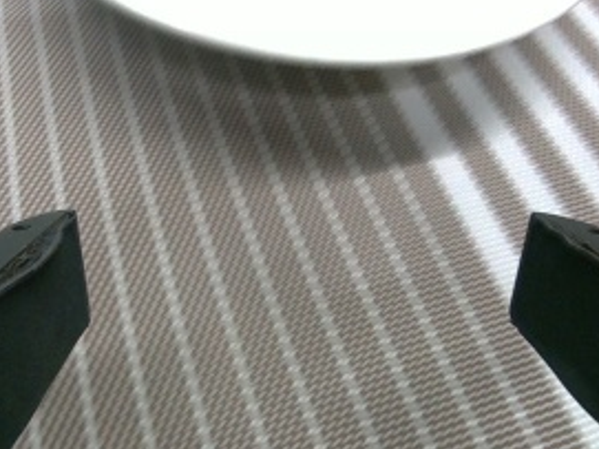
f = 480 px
The camera is separated from the white plate at [341, 12] by 182 mm.
In camera coordinates, the mat weave at [266, 306] has a depth of 129 mm.
From the look of it, the surface at [308, 388] is 120 mm from the camera.
From the viewpoint of this photo, the surface at [87, 29] is 172 mm away.
The estimated distance from the surface at [407, 436] to the white plate at [341, 12] is 147 mm.
Along the optical axis, the surface at [193, 113] is offset behind the surface at [407, 436] by 41 mm.
A string stretched from the surface at [193, 113] to the mat weave at [266, 306] would measure 71 mm.
The segment joining the surface at [87, 29] and the surface at [480, 297] has a length of 162 mm.
